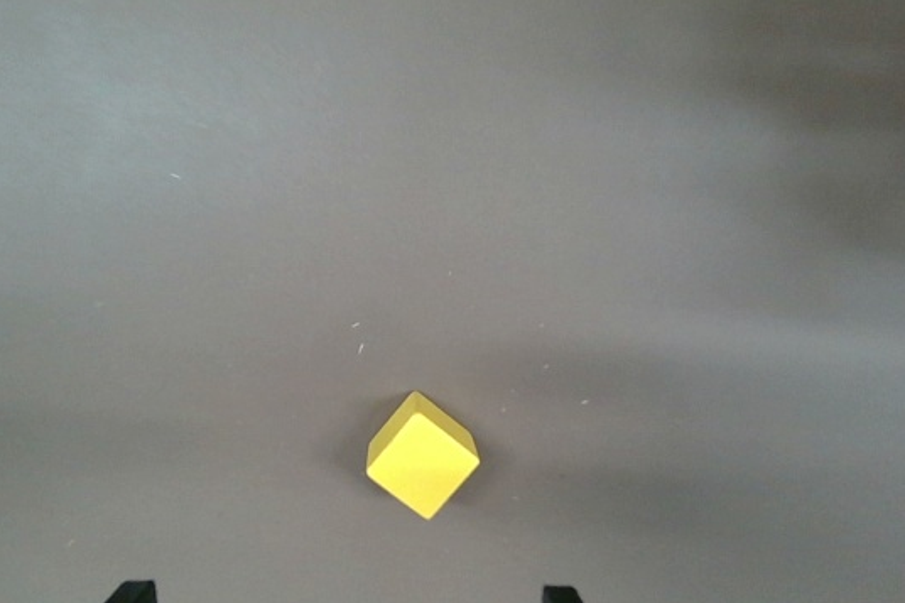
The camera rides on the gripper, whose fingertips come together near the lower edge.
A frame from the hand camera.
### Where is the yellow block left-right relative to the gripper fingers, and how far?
right 2.7 cm

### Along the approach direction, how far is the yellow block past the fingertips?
21.9 cm

